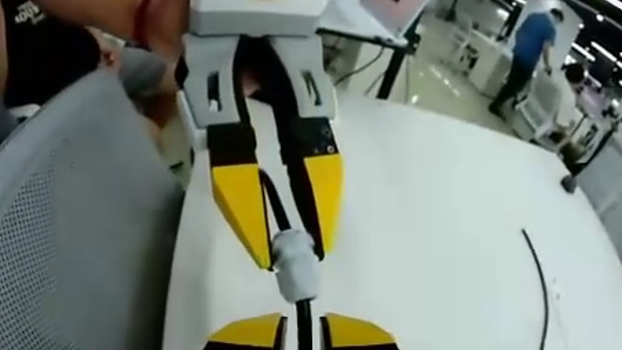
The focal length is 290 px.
Operator: Hey, how wide's the gland? (Unit: inches)
Robot: About 0.8 inches.
Operator: Report the depth value at the gland. (Unit: inches)
Robot: About 4.8 inches.
